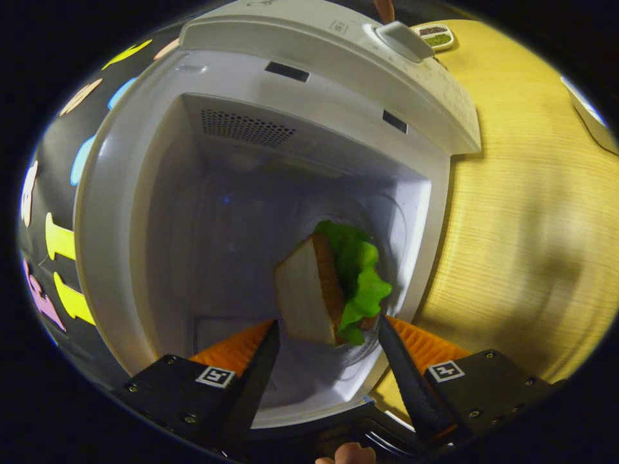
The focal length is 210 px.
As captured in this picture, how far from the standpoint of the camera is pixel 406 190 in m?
0.149

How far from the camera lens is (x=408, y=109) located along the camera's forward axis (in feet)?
0.312

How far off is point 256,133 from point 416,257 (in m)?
0.146

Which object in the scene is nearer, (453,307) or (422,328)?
(453,307)

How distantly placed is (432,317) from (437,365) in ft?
0.382

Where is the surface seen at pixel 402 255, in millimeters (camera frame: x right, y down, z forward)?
(72, 21, 148)

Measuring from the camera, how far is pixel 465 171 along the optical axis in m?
0.145

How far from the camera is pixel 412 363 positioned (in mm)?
71

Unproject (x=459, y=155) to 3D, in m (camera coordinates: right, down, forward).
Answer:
(0.144, -0.087, 0.148)

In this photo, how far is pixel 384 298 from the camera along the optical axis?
0.513 feet

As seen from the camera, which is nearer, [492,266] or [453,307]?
[492,266]

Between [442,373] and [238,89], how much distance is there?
162 mm

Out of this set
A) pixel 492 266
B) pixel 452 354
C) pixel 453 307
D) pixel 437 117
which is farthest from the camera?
pixel 453 307

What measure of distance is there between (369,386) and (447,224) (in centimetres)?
21.9

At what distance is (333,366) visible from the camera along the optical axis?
0.607 feet

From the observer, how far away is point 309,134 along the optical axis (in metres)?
0.100

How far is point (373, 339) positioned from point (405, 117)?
0.201m

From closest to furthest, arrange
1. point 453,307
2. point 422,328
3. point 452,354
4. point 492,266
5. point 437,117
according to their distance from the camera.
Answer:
1. point 452,354
2. point 437,117
3. point 492,266
4. point 453,307
5. point 422,328

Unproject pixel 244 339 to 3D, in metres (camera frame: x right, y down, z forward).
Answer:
(-0.042, 0.075, 0.107)

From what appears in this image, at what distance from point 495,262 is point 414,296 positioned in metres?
0.079

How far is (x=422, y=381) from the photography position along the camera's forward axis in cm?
5.5

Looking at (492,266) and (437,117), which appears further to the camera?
(492,266)

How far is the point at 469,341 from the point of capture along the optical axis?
0.378 ft
